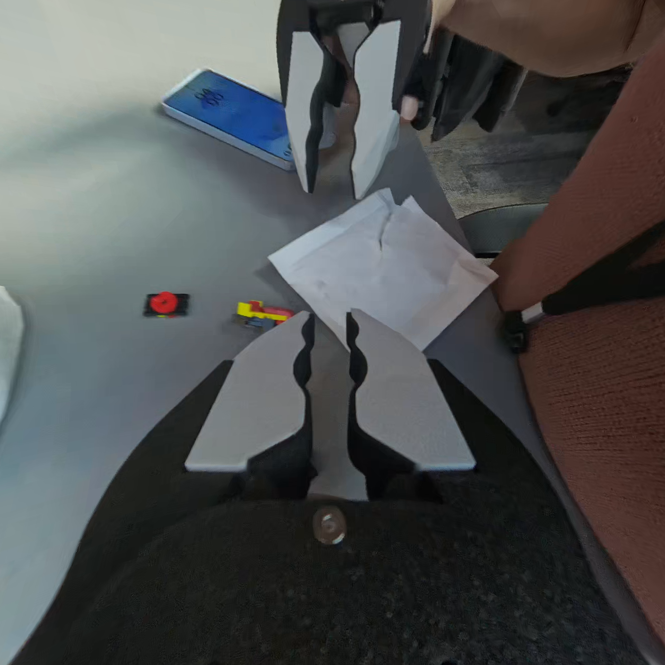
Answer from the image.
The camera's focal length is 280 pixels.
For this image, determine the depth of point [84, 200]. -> The depth is 9.1 inches.
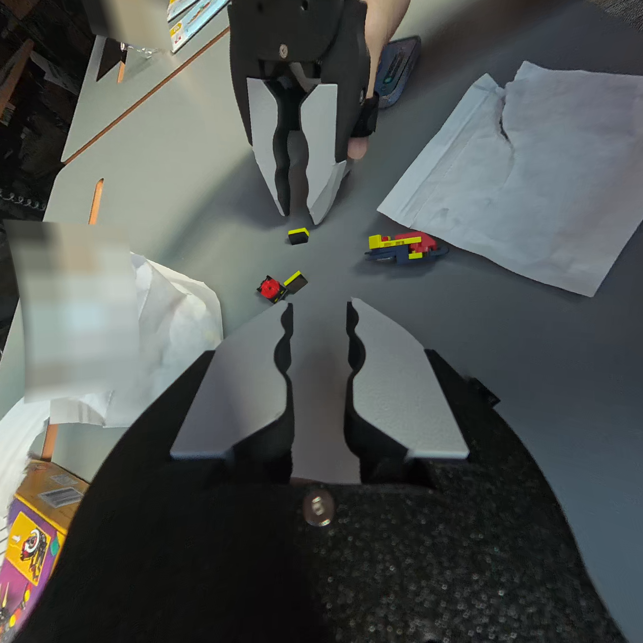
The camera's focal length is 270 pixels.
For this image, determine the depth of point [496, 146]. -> The depth is 7.0 inches.
